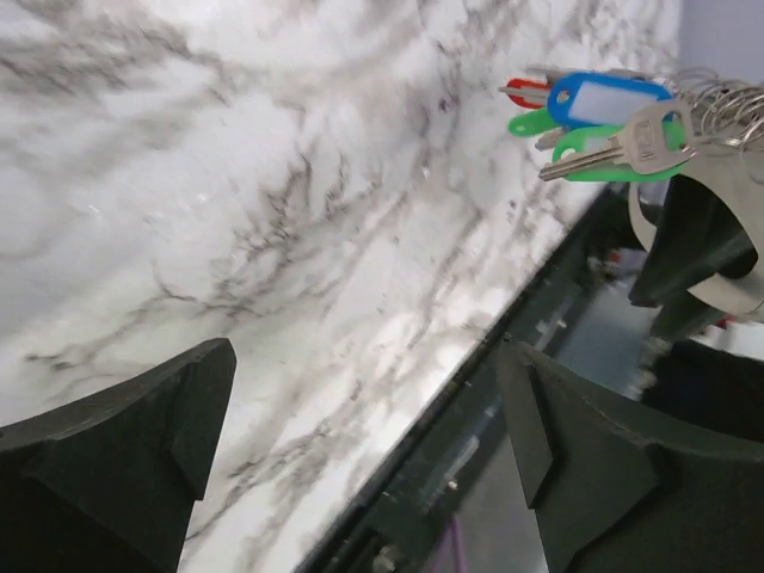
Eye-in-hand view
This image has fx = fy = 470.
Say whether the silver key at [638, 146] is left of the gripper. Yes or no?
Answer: No
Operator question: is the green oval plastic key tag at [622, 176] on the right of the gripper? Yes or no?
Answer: Yes
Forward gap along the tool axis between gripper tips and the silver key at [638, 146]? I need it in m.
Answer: 0.061 m
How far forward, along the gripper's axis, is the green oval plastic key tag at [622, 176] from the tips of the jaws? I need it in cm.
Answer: 6.0 cm
